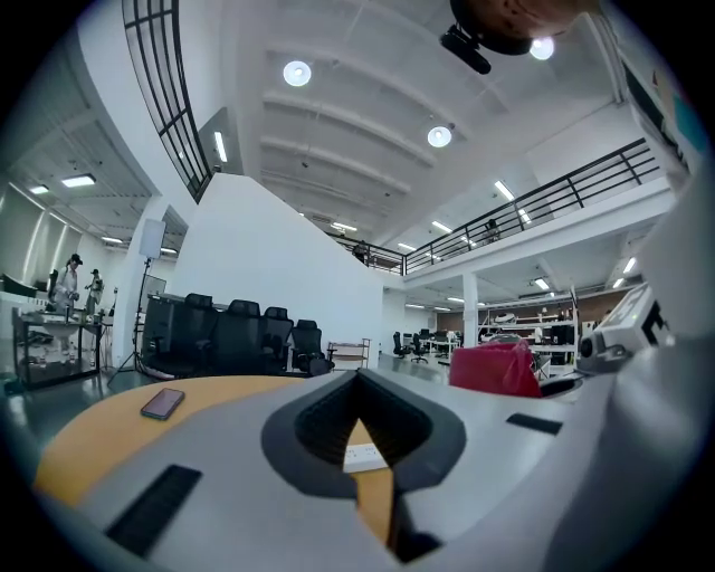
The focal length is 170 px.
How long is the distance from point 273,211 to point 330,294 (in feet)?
6.385

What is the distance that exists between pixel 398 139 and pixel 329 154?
7.661 feet

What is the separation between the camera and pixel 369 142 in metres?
4.501

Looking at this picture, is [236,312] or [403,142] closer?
[236,312]

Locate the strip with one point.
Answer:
(363,456)

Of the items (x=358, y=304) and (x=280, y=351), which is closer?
(x=280, y=351)

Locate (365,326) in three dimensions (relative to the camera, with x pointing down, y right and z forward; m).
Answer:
(0.819, 0.199, 3.387)

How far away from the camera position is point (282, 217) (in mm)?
2958

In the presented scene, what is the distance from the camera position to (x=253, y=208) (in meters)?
2.718

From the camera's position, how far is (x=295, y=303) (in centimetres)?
283.6

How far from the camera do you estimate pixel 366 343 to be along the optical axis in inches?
127.84

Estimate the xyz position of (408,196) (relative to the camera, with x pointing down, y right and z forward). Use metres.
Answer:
(-3.878, 2.227, 6.533)

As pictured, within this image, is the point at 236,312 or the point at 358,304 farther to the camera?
the point at 358,304

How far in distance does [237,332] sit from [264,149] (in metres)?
6.180

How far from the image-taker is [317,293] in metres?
3.053

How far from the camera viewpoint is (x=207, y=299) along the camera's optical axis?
5.324 ft

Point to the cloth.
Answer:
(496,368)

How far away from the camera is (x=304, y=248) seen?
3073mm

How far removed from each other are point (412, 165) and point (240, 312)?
6830 millimetres
